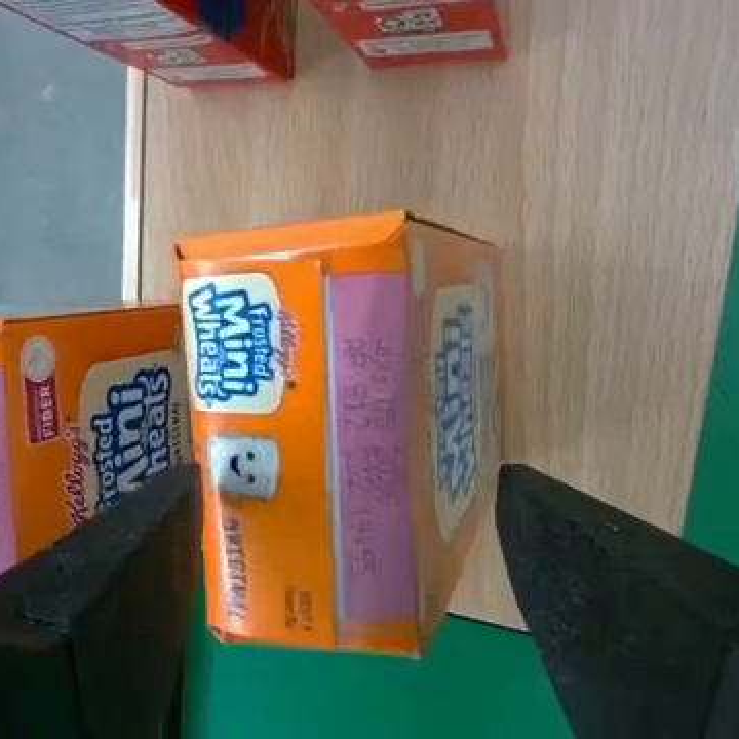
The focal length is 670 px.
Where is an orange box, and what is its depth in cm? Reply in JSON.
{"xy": [337, 308], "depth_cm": 9.9}
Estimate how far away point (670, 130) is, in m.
0.185
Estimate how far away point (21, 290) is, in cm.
141.0
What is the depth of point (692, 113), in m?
0.182
